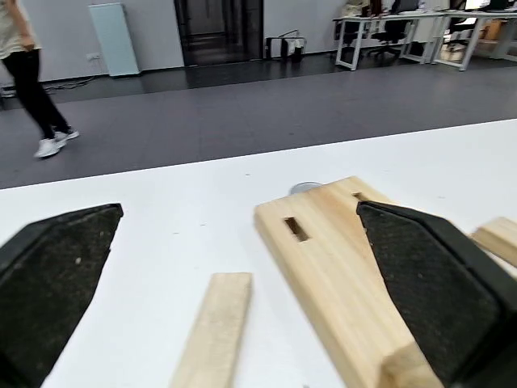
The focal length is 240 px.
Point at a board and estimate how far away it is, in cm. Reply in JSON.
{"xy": [211, 353], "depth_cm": 18.2}
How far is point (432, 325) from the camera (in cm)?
6.2
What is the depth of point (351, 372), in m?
0.16
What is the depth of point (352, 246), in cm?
24.0
